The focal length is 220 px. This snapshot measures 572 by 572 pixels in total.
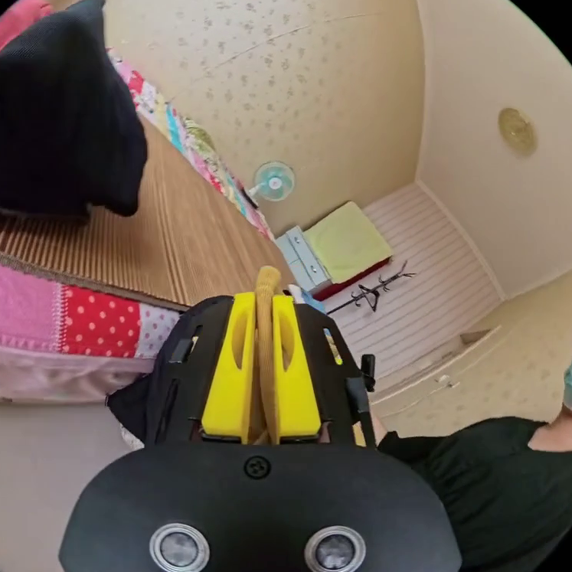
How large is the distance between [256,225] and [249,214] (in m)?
0.099

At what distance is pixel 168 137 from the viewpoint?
729mm

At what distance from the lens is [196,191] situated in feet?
2.409

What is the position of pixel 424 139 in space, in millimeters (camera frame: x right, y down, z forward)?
(1747, -1822, 2029)

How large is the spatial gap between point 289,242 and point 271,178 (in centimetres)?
103.6

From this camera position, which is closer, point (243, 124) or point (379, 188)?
point (243, 124)

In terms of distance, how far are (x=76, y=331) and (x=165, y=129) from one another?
3.330 ft

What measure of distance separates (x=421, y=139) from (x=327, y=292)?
7.641 feet

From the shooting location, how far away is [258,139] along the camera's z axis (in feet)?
5.128

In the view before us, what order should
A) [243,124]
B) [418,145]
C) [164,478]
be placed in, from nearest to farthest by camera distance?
[164,478], [243,124], [418,145]

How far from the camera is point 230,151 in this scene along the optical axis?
1553 mm

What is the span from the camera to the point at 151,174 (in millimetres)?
470

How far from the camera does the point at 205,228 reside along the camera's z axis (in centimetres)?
63.4

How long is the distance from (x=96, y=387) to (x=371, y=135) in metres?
2.674

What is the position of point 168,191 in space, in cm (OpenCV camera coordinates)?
(-32.0, -26.6, 51.1)

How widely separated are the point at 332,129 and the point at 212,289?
1.999 meters

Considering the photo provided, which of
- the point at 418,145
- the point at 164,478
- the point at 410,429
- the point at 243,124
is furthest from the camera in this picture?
the point at 418,145

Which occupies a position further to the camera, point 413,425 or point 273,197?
point 273,197

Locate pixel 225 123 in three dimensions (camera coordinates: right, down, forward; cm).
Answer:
(-43.1, -124.5, 134.1)

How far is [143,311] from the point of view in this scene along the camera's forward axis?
26.3 cm

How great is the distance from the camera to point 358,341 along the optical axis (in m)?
2.548

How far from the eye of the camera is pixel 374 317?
2.534 meters

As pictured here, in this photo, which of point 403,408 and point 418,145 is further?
point 418,145
